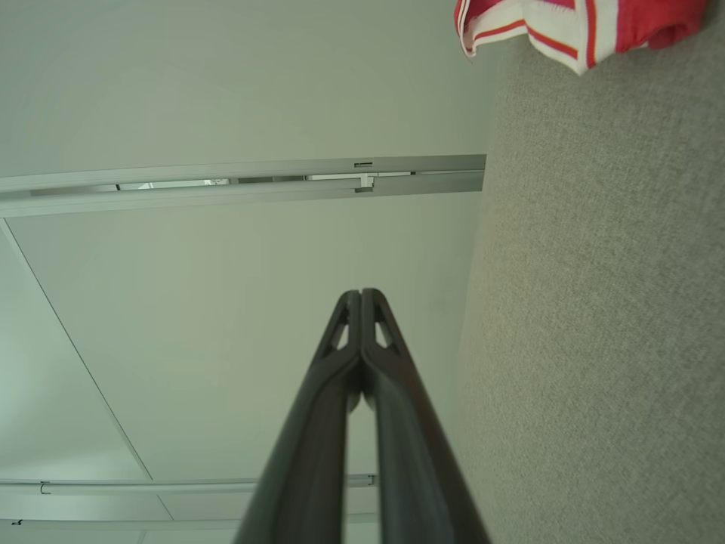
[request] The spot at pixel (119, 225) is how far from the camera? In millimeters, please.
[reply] approximately 580 mm
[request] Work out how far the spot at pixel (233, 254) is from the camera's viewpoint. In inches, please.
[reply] approximately 24.0 in
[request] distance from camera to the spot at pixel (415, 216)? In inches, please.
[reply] approximately 24.9 in
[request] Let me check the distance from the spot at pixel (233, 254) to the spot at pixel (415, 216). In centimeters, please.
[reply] approximately 31.1 cm
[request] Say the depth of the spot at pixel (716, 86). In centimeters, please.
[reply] approximately 11.4 cm
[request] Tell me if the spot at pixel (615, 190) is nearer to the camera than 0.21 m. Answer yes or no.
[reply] yes
